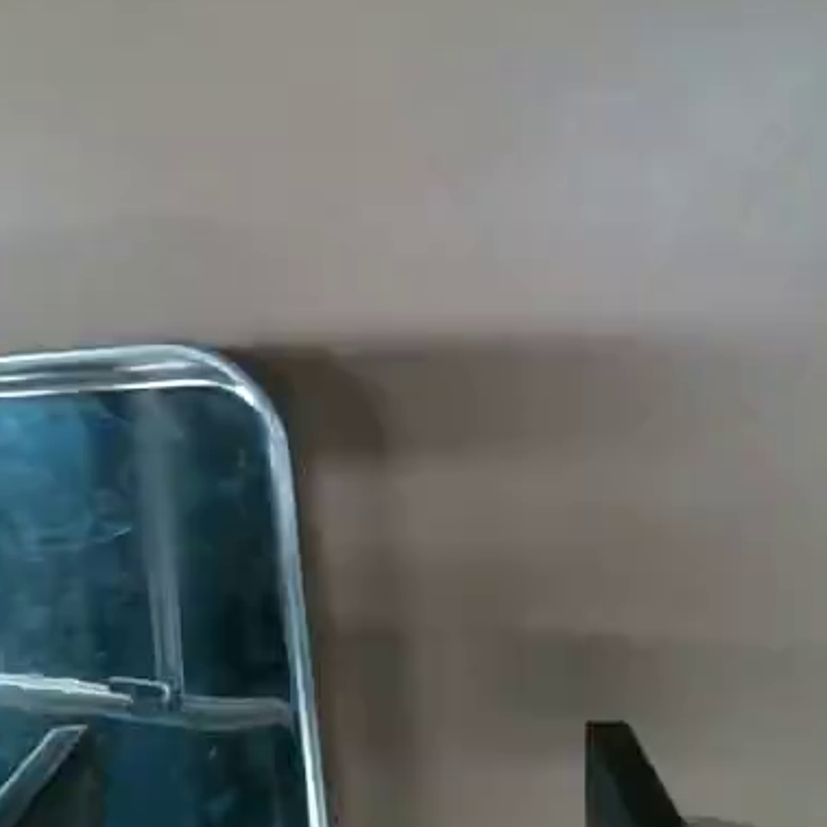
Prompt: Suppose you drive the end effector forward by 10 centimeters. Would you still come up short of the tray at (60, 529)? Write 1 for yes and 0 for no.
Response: 0

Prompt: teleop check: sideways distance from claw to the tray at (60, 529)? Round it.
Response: 8 centimeters left.

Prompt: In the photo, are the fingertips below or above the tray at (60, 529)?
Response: Below.

